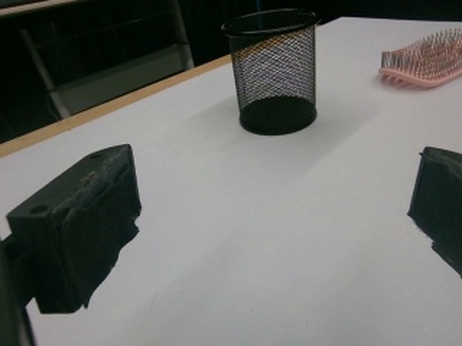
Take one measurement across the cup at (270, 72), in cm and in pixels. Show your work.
True size ~ 7.7 cm
Edge pixels: (234, 72), (315, 72)
Size in pixels = 315 - 234 = 81 px
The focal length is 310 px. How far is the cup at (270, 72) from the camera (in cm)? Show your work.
Depth = focal length * true size / size in pixels = 310 * 7.7 / 81 = 29.5 cm
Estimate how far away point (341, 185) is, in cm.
24.1
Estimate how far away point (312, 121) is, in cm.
32.6
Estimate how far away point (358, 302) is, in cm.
16.3
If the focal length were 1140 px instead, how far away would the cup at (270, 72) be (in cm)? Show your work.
Depth = focal length * true size / size in pixels = 1140 * 7.7 / 81 = 108.4 cm
